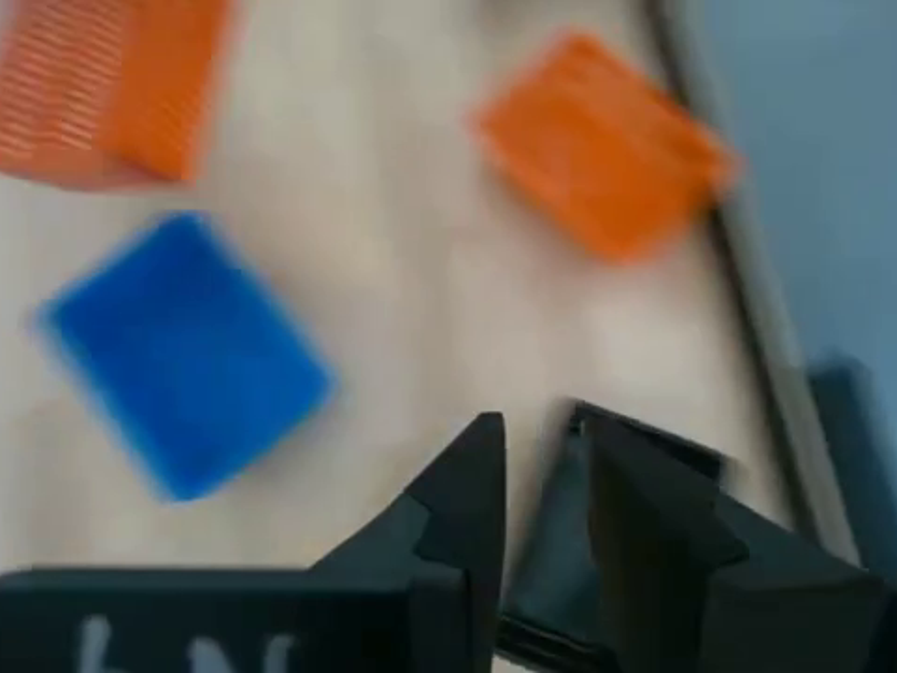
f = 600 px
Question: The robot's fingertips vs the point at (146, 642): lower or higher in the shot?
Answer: The robot's fingertips are higher in the shot.

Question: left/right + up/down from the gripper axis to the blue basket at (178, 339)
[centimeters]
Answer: It's 22.8 centimeters left and 10.0 centimeters down in the gripper's frame.

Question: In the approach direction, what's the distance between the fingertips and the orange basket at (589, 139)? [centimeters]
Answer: 40.1 centimeters or so.

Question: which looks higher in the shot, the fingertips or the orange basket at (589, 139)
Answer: The orange basket at (589, 139) is higher in the shot.

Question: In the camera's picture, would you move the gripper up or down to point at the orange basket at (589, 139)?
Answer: Direction: up.

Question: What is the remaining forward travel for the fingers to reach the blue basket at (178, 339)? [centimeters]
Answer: 30.8 centimeters in the pointing direction.

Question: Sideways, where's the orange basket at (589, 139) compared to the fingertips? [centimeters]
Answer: My estimate is 7.6 centimeters right.

